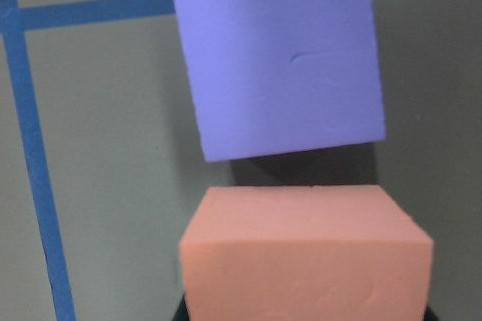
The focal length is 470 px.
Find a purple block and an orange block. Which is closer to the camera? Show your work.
Purple block: pixel (280, 51), depth ≈ 14.6 cm
Orange block: pixel (307, 297), depth ≈ 11.8 cm
Comparison: 11.8 < 14.6
Closer: orange block
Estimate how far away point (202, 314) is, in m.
0.12
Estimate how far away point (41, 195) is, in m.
0.22
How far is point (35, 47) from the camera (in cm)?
20.9
